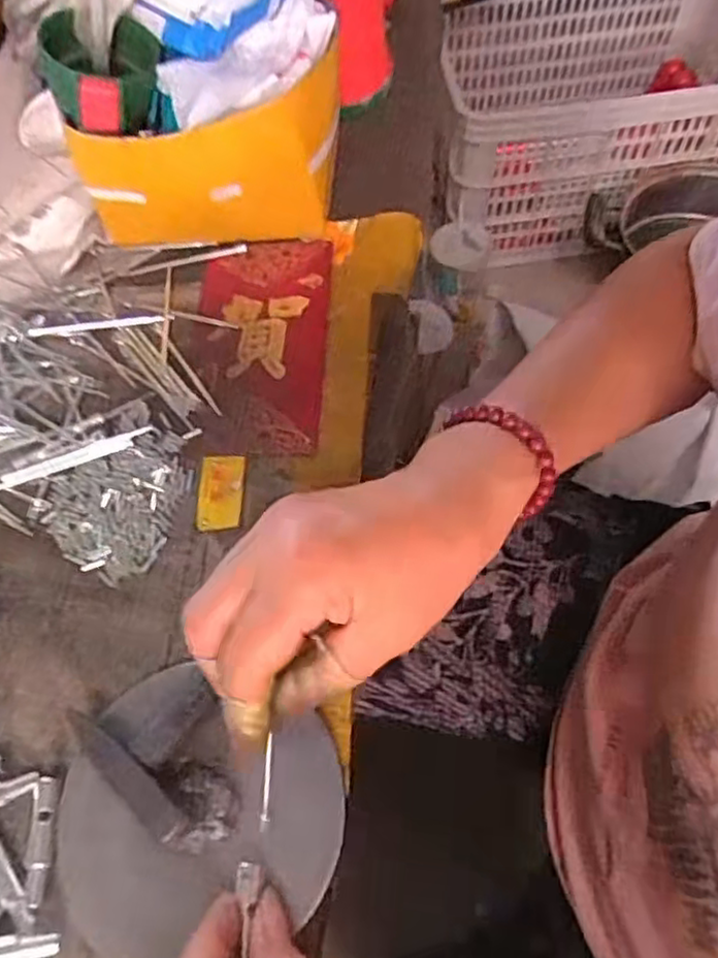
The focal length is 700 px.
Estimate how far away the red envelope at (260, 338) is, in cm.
44.2
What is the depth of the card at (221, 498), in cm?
39.5
